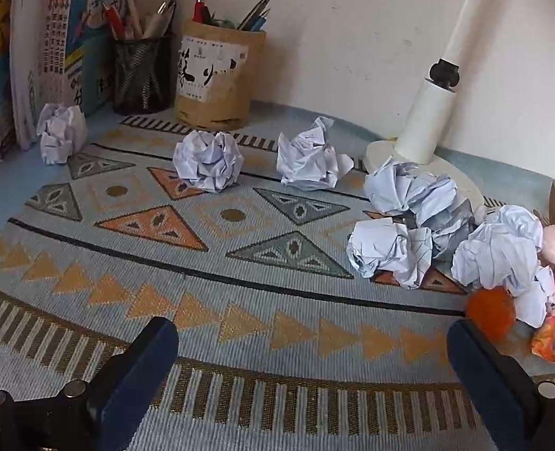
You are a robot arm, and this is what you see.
Estimate the distance from the camera to point x=478, y=182. In millimetres, please. Roughly is fine. Digits only.

411

farther from camera: point x=162, y=221 or point x=415, y=407?

point x=162, y=221

Tell me how far into the scene point x=287, y=383 sits, measured from the camera. In millimetres, please. Roughly is fine. Digits only.

151

How much distance separates the camera from point x=217, y=67? In millimetres, please. Roughly is fine. Digits only.

313

What depth would a depth sensor at the camera report for point x=119, y=261? In millimetres, please. Roughly is fine. Digits only.

190

How far into the scene is point x=425, y=356, counting from the camera? In millimetres, please. Roughly is fine. Digits only.

173

how far is point x=287, y=383 from point x=217, y=67 in real life
In millimetres, please. Roughly is fine. Digits only.

304

